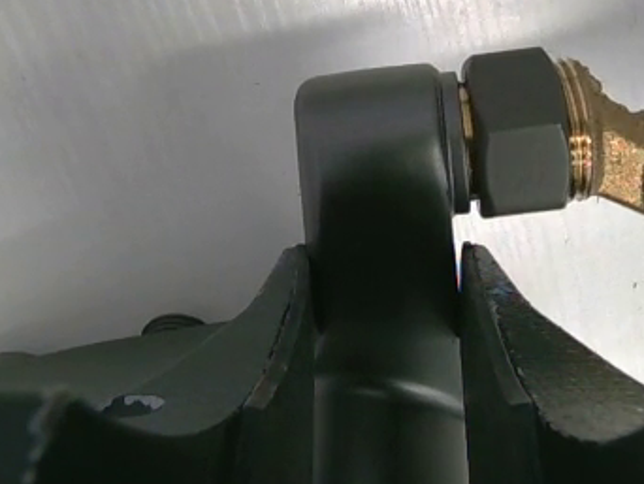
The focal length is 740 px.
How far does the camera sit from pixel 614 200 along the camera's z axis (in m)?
0.125

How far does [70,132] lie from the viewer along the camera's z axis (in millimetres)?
189

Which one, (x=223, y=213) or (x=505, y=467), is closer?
(x=505, y=467)

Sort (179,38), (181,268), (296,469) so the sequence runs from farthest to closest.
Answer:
(181,268) > (179,38) > (296,469)

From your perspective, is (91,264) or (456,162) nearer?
(456,162)

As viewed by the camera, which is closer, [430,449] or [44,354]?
[430,449]

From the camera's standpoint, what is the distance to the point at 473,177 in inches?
4.86

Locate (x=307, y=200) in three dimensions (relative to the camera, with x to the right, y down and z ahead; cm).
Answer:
(-0.3, -0.7, 13.0)

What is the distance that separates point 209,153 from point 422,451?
9.9 centimetres

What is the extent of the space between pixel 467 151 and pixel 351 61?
75 millimetres

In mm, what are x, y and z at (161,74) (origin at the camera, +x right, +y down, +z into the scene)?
(-40, -42, 185)

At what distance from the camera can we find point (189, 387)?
0.271 feet

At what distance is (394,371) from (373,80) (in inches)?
2.08

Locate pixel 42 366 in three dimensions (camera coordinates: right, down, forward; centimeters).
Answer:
(-7.0, 3.1, 19.5)

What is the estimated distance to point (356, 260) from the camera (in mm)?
131

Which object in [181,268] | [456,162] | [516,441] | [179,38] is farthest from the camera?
[181,268]

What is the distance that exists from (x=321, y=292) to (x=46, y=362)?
0.324 ft

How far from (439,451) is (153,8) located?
0.122 m

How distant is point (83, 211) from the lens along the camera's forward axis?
196 millimetres

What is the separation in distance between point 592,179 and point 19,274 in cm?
14.9

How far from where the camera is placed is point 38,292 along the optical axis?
8.02 inches

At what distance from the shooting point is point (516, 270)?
8.50 inches

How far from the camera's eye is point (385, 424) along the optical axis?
131 mm
